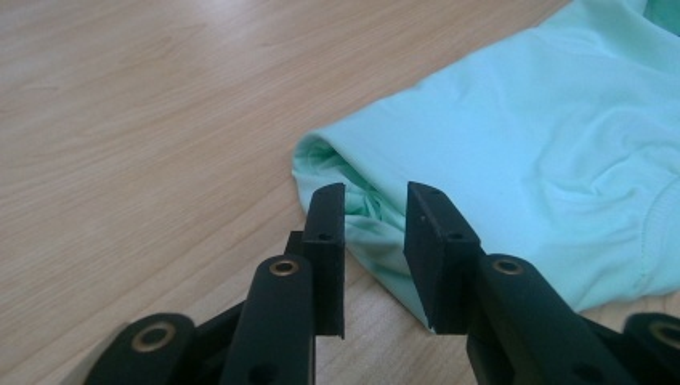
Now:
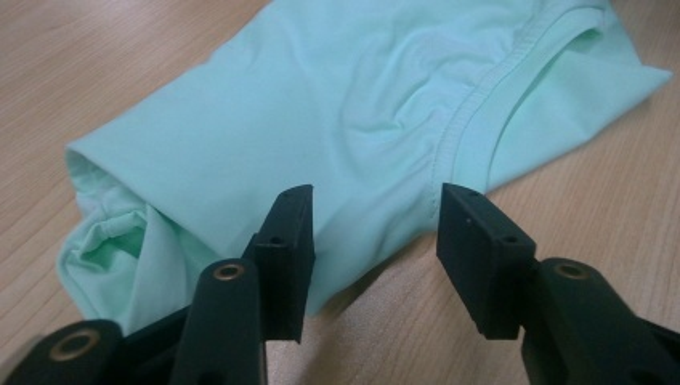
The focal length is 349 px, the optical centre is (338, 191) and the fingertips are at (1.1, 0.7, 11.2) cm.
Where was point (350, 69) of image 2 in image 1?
[549, 128]
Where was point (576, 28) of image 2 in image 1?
out of view
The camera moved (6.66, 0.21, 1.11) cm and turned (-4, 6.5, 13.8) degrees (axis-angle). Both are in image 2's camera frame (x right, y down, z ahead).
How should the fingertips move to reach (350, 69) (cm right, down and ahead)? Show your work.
Same point in image 1: (549, 128)
Lens distortion: small
Corrected for the turn = (549, 128) rotated by (4, -6.5, -13.8) degrees = (479, 65)
Parallax in x = 479 - 350 = 129 px
Pixels from centre = 479 - 338 = 141 px
Depth = (focal length * move right - pixels from centre * move ahead) / parallax = (349 * 6.66 - 141 * 1.11) / 129 = (2324.34 - 156.51) / 129 = 2167.83 / 129 = 16.8 cm
Right of the camera = (x - centre x) * depth / focal length = (350 - 338) * 16.8 / 349 = 0.6 cm
Down from the camera = (y - centre y) * depth / focal length = (69 - 191) * 16.8 / 349 = -5.9 cm
Offset = (right, down, depth) - fingertips = (0.6, -5.9, 16.8) - (1.1, 0.7, 11.2) = (-0.5, -6.6, 5.6) cm
Is that point where the fingertips would close? no
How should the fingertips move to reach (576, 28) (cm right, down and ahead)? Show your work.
Same point in image 1: out of view, so can't triangulate
Depth ~ 16.2 cm
Right of the camera ~ 11.2 cm
Down from the camera ~ -7.7 cm
Offset = (right, down, depth) - fingertips = (11.2, -7.7, 16.2) - (1.1, 0.7, 11.2) = (10.1, -8.4, 5.0) cm
Is that point where the fingertips would close? no
